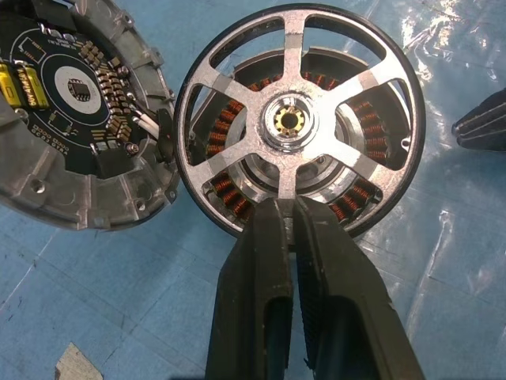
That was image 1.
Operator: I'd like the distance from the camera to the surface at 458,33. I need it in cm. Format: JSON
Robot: {"result_cm": 17.6}
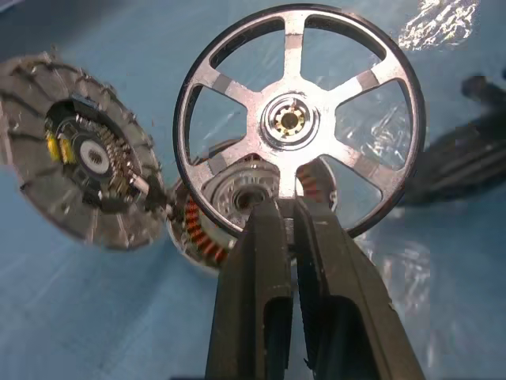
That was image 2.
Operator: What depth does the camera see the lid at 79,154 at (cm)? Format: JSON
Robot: {"result_cm": 13.5}
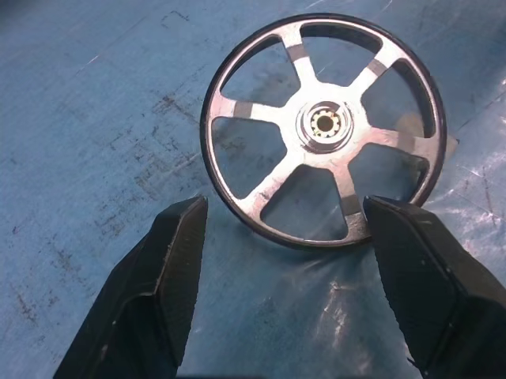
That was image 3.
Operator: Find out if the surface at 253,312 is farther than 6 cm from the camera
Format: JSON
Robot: {"result": true}
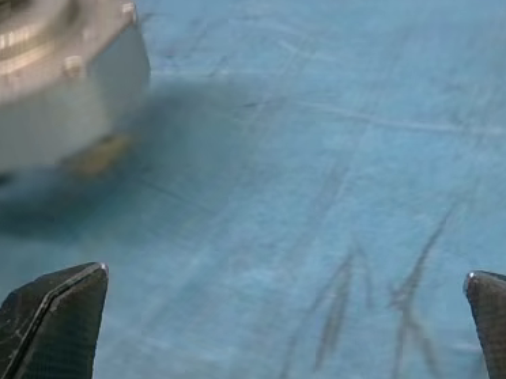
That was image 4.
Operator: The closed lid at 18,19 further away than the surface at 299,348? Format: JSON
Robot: {"result": true}
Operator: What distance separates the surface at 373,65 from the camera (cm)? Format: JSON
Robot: {"result_cm": 22.0}
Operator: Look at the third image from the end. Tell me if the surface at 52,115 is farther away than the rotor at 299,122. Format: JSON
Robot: {"result": true}
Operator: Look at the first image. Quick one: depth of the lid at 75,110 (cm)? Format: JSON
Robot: {"result_cm": 9.8}
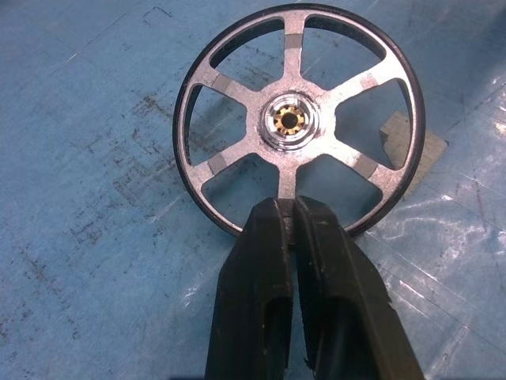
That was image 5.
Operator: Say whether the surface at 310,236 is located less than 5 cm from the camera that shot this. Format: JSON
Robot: {"result": false}
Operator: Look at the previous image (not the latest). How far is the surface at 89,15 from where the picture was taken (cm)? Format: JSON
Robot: {"result_cm": 18.6}
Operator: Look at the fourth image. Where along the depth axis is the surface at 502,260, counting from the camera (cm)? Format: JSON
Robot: {"result_cm": 14.4}
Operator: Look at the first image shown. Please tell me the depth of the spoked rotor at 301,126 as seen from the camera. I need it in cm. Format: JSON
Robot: {"result_cm": 9.6}
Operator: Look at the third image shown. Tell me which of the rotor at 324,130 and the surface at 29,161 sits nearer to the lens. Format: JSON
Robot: {"result": "rotor at 324,130"}
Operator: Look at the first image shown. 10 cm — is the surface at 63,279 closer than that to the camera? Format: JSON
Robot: {"result": false}
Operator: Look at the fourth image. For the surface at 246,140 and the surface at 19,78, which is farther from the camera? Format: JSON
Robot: {"result": "surface at 246,140"}
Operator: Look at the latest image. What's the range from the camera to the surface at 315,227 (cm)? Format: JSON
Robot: {"result_cm": 7.9}
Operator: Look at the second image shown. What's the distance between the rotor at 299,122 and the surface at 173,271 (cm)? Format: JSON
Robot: {"result_cm": 12.9}
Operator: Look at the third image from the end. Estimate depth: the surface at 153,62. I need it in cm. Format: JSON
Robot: {"result_cm": 17.9}
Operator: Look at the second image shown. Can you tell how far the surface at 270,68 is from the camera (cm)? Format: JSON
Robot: {"result_cm": 30.4}
